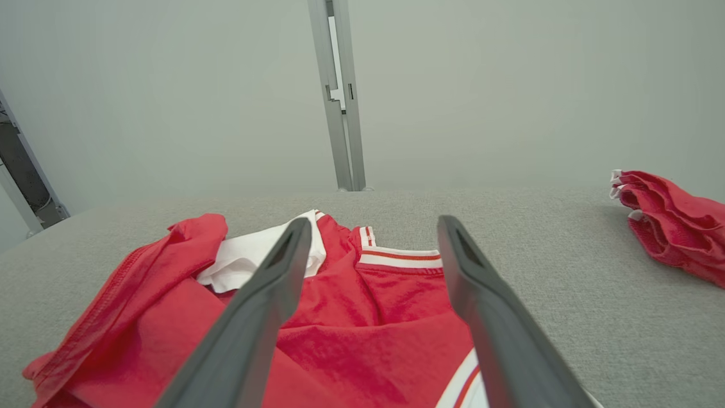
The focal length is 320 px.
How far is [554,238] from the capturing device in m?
0.342

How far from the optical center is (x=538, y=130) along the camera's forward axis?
2.337 feet

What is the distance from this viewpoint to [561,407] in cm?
5.5

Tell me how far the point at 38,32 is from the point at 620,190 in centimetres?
130.0

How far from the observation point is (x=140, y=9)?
0.715m

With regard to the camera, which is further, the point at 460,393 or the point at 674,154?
the point at 674,154

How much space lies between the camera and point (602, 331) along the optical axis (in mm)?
237

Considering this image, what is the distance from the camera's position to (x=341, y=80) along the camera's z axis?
0.728m

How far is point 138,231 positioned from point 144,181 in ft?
1.979

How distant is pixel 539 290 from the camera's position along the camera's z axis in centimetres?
27.7

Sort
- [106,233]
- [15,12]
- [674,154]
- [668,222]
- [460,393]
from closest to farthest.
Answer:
[460,393] < [668,222] < [106,233] < [674,154] < [15,12]

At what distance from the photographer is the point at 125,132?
875 mm

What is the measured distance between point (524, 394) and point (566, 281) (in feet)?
0.905

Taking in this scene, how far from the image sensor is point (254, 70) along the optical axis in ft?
2.442

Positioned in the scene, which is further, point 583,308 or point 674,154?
point 674,154

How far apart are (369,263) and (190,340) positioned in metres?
0.142

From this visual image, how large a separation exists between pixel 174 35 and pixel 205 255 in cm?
71.8

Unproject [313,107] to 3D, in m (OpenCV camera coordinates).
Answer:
(-0.121, -0.235, 0.766)

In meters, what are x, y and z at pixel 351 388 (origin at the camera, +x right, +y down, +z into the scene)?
(-0.007, 0.122, 0.208)

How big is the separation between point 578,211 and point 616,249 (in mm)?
86

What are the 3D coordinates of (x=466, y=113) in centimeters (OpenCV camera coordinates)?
(23.8, -20.7, 71.8)

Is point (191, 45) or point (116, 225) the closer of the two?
point (116, 225)

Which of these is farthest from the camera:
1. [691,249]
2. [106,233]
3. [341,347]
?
[106,233]
